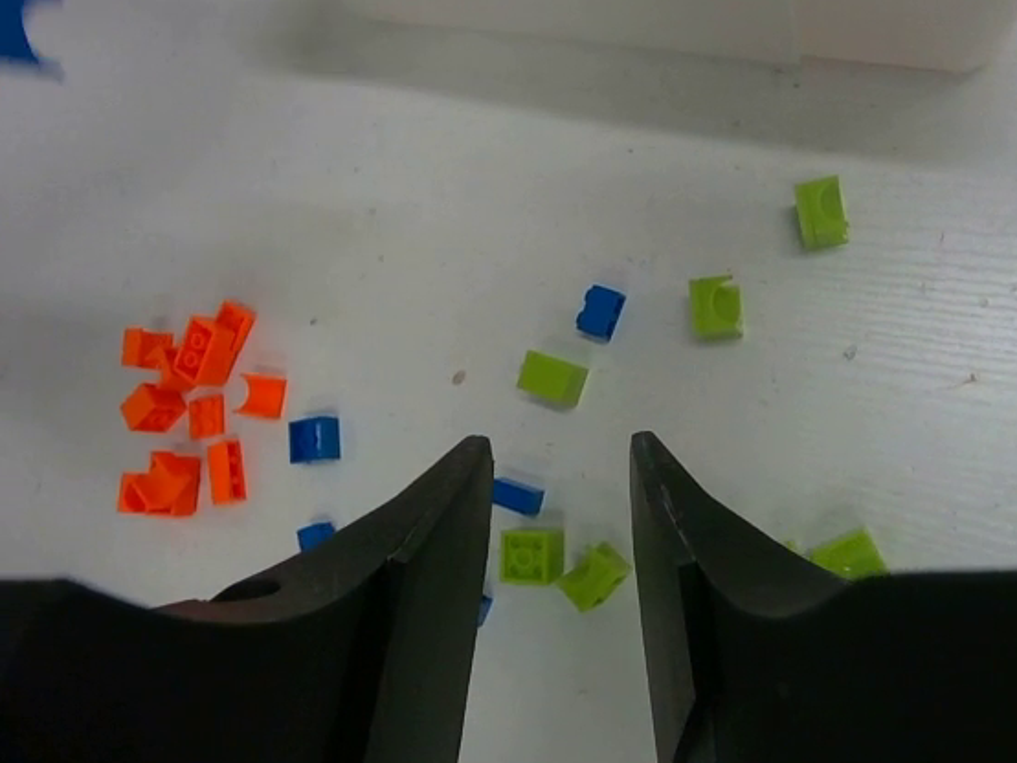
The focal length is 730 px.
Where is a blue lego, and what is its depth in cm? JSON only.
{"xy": [601, 312], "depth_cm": 23.3}
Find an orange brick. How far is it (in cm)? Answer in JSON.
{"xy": [208, 422], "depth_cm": 28.8}
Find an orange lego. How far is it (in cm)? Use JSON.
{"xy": [151, 409], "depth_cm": 28.6}
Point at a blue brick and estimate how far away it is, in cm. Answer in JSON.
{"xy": [522, 497], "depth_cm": 23.2}
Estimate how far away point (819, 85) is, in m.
0.226
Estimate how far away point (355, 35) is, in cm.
29.7
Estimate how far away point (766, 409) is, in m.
0.217
